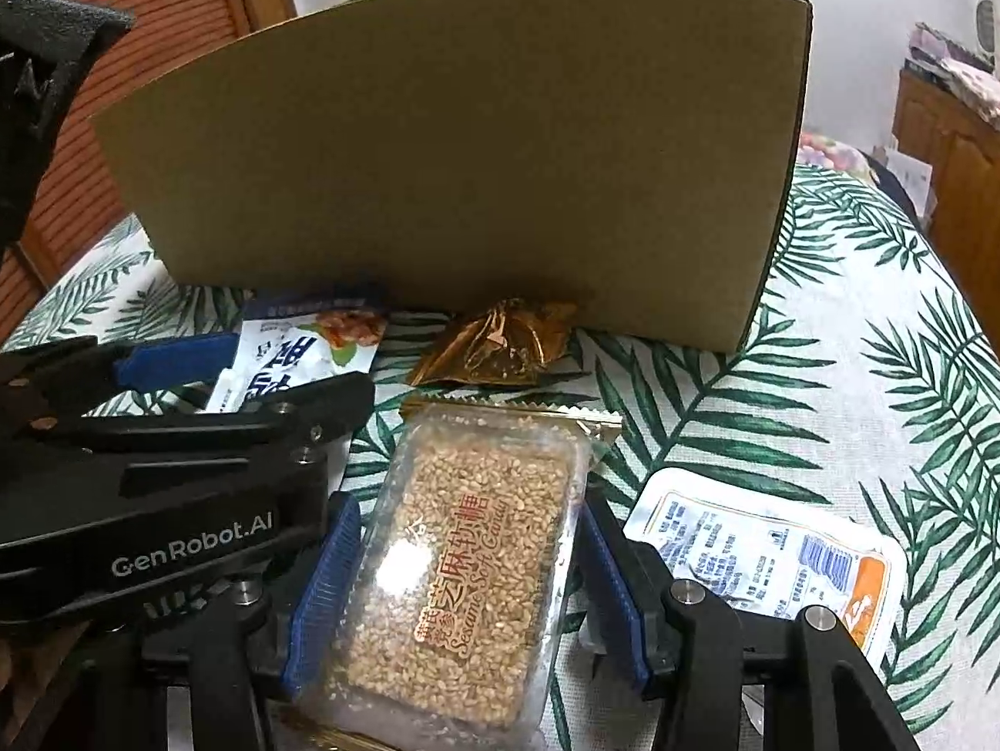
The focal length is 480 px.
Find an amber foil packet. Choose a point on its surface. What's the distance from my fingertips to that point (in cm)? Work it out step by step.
Where the fingertips would meet: at (467, 509), depth ≈ 12.9 cm
Amber foil packet: at (498, 343), depth ≈ 15.0 cm
Forward = object depth - fingertip depth = 15.0 - 12.9 = 2.1 cm
Right of the fingertips ≈ 1.0 cm
Down from the fingertips ≈ -4.8 cm
Distance = sqrt(forward^2 + right^2 + down^2) = sqrt(2.1^2 + 1.0^2 + (-4.8)^2) = 5.3 cm
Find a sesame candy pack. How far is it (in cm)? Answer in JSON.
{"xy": [468, 562], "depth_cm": 10.0}
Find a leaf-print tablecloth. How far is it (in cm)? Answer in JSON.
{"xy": [861, 362], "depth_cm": 13.8}
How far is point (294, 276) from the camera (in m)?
0.206
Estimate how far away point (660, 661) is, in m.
0.061
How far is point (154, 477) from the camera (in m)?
0.075
